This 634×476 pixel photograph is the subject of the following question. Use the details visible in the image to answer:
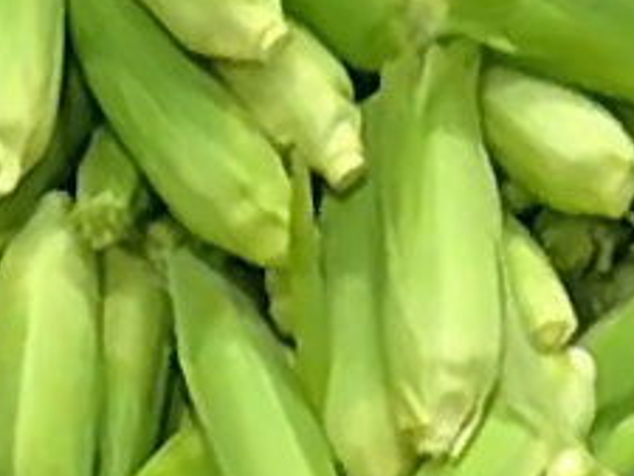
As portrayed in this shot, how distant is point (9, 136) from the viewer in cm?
81.2

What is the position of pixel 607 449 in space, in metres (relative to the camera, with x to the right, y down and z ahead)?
(0.151, 0.110, 0.839)

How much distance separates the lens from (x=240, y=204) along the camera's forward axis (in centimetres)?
81.3

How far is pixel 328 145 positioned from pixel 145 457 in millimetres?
193

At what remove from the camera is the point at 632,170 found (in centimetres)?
81.4

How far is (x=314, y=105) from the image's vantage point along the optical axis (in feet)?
2.771

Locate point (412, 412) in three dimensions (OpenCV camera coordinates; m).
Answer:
(0.045, 0.083, 0.758)

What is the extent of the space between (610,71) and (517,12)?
6.0 centimetres

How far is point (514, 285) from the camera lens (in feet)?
2.675

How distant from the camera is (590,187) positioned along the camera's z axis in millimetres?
831

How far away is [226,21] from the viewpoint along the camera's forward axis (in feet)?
2.686

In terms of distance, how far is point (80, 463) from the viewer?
2.684 feet

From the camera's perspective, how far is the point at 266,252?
804 mm

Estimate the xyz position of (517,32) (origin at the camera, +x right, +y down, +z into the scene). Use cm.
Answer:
(10.5, -10.8, 84.7)
